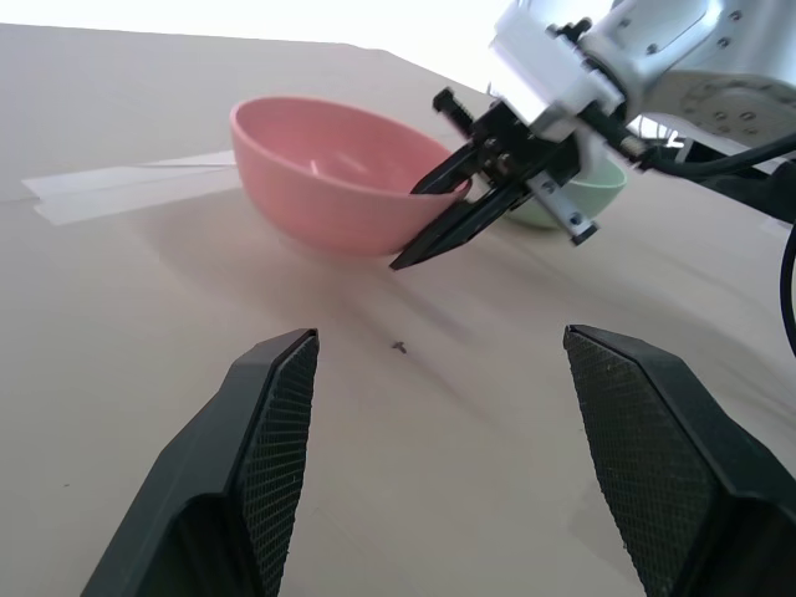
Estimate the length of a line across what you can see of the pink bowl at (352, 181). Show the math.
Actual span ≈ 11.5 cm
Edge pixels: (235, 152), (448, 206)
Span in pixels = sqrt((448 - 235)^2 + (206 - 152)^2) = 220 px
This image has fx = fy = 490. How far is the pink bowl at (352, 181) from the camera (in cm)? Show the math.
Depth = focal length * actual span / span in pixels = 490 * 11.5 / 220 = 25.6 cm
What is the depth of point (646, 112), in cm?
27.0
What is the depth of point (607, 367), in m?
0.09
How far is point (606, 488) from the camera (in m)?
0.08
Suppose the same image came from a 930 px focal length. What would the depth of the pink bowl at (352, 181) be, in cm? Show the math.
Depth = focal length * actual span / span in pixels = 930 * 11.5 / 220 = 48.6 cm
